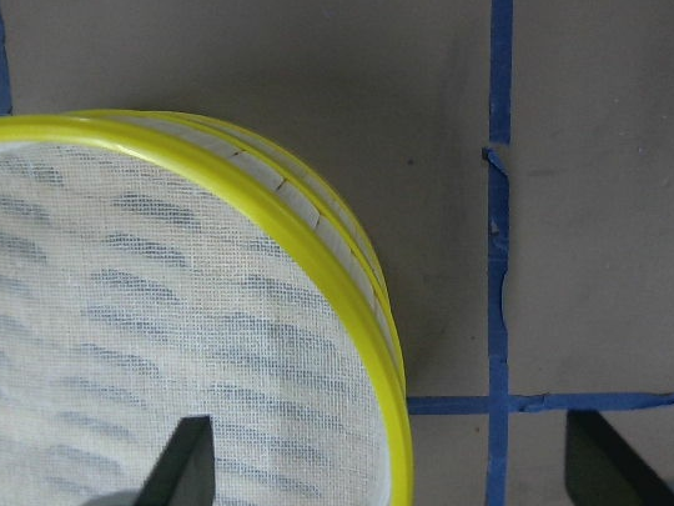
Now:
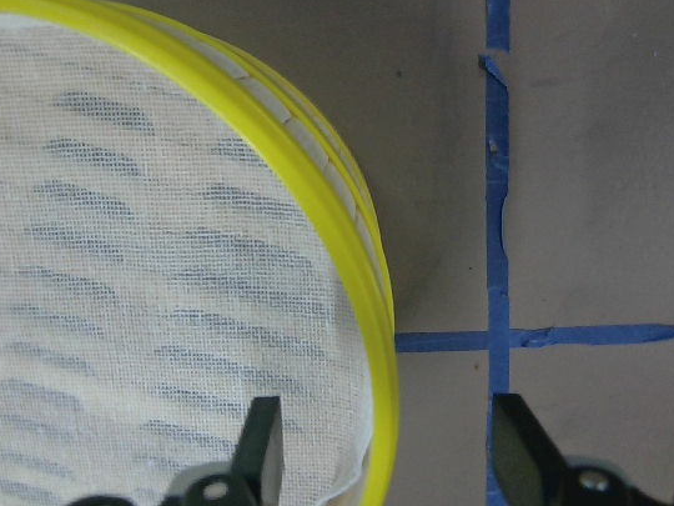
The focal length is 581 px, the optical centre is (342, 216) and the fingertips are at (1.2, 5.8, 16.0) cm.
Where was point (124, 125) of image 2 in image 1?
[175, 223]
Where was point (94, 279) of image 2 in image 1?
[140, 356]
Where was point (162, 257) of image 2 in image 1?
[202, 338]
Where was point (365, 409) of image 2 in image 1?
[380, 477]
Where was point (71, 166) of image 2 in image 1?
[126, 258]
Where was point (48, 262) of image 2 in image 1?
[100, 341]
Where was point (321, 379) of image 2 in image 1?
[340, 449]
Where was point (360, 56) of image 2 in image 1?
[376, 147]
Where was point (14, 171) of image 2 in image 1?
[75, 261]
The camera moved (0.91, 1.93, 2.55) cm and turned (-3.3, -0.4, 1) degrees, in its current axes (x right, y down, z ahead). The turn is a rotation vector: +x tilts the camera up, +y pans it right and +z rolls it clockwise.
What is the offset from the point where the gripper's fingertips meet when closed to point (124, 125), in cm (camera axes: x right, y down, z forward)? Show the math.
In image 1: (175, 223)
Lens distortion: small
Without the rotation = (175, 223) rotated by (3.3, 0.4, -1) degrees = (179, 192)
Disparity in y = 192 - 125 = 67 px
Pixels from centre = 192 - 216 = -24 px
Depth = (focal length · move down - pixels from centre · move ahead) / disparity = (581 · 1.93 - (-24) · 2.55) / 67 = (1121.33 - (-61.2)) / 67 = 1182.53 / 67 = 17.6 cm
Right of the camera = (x - centre x) · depth / focal length = (124 - 342) · 17.6 / 581 = -6.6 cm
Down from the camera = (y - centre y) · depth / focal length = (125 - 216) · 17.6 / 581 = -2.8 cm
Offset = (right, down, depth) - fingertips = (-6.6, -2.8, 17.6) - (1.2, 5.8, 16.0) = (-7.8, -8.6, 1.6) cm
Between the fingers? no
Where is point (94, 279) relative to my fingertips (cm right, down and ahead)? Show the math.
In image 1: (140, 356)
Lens distortion: small
Without the rotation = (140, 356) rotated by (3.3, 0.4, -1) degrees = (149, 324)
Disparity in x = 149 - 94 = 55 px
Pixels from centre = 149 - 342 = -193 px
Depth = (focal length · move right - pixels from centre · move ahead) / disparity = (581 · 0.91 - (-193) · 2.55) / 55 = (528.71 - (-492.15)) / 55 = 1020.86 / 55 = 18.6 cm
Right of the camera = (x - centre x) · depth / focal length = (94 - 342) · 18.6 / 581 = -7.9 cm
Down from the camera = (y - centre y) · depth / focal length = (279 - 216) · 18.6 / 581 = 2.0 cm
Offset = (right, down, depth) - fingertips = (-7.9, 2.0, 18.6) - (1.2, 5.8, 16.0) = (-9.1, -3.8, 2.6) cm
Between the fingers? no
